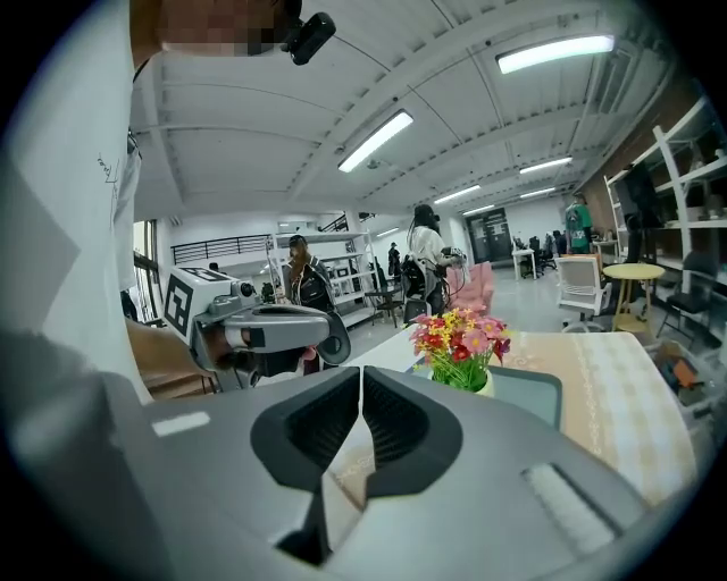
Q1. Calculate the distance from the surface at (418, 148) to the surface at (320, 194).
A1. Somewhere around 2.16 metres.

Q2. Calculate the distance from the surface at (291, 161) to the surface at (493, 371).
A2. Somewhere around 3.06 metres.

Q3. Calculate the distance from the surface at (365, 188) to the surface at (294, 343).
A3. Somewhere around 4.05 metres.

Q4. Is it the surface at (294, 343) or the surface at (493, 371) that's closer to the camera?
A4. The surface at (294, 343) sits closer.

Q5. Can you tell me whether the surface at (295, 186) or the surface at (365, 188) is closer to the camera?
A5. Pretty sure it's the surface at (295, 186).

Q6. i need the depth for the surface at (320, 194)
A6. About 3.42 metres.

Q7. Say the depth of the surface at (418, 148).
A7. 2.32 metres.

